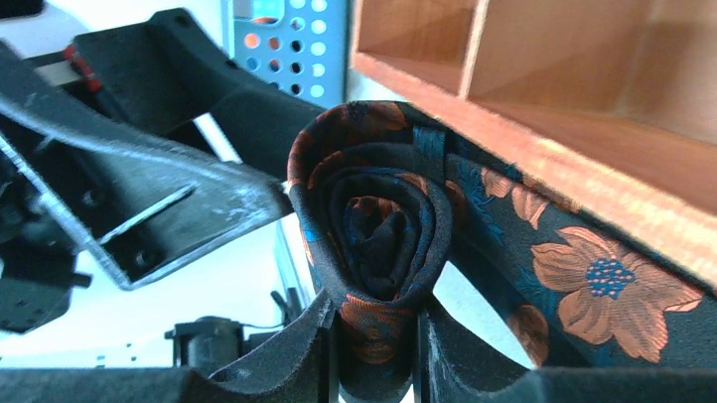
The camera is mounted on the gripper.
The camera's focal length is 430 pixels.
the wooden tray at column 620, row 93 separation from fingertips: 3.6 in
